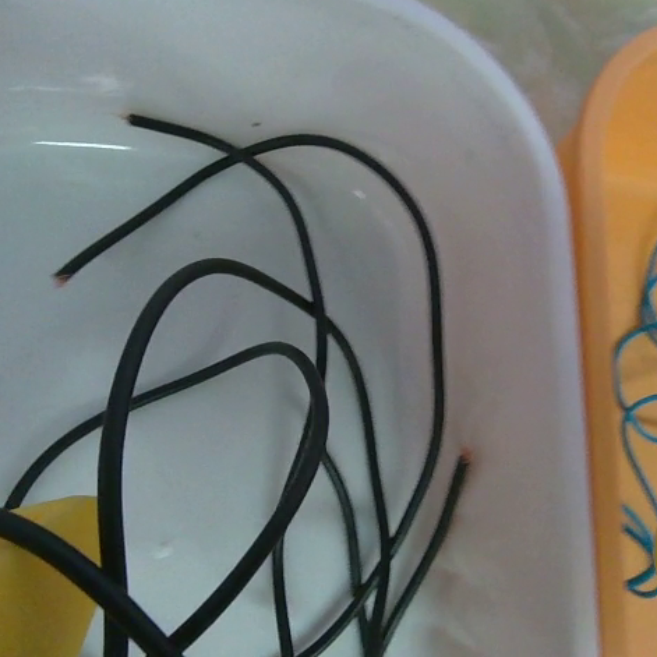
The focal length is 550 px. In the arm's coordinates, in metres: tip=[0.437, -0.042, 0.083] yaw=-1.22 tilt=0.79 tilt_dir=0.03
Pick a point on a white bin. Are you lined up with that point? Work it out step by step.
White bin: at (39, 168)
Spot straight below the gripper: (316, 476)
Offset right in the picture ~ -0.079 m
Offset up in the picture ~ 0.079 m
Picture right, in the arm's axes = (cos(yaw), sin(yaw)) = (cos(-1.22), sin(-1.22)) = (0.344, -0.939)
Picture up, in the arm's axes = (-sin(yaw), cos(yaw)) = (0.939, 0.344)
Move = offset right * picture right + offset up * picture up = -0.079 * (0.344, -0.939) + 0.079 * (0.939, 0.344) = (0.047, 0.101) m
Goal = tip + move = (0.437, -0.042) + (0.047, 0.101) = (0.484, 0.059) m
Distance to move = sqrt(0.047**2 + 0.101**2) = 0.111 m
Lined up (within 0.02 m)? 0.111 >= 0.02, so no
